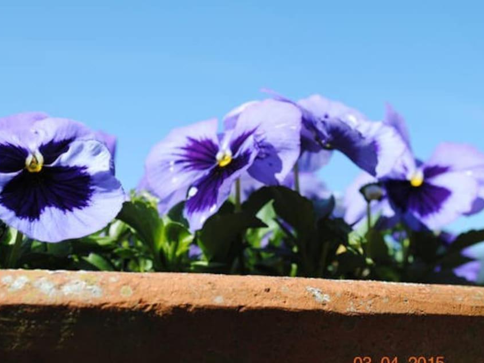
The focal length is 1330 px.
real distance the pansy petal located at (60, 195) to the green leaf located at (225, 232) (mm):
77
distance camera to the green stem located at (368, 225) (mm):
566
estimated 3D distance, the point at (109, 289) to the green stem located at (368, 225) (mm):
210
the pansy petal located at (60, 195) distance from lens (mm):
450
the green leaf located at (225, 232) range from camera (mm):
500
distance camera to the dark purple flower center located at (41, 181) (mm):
456
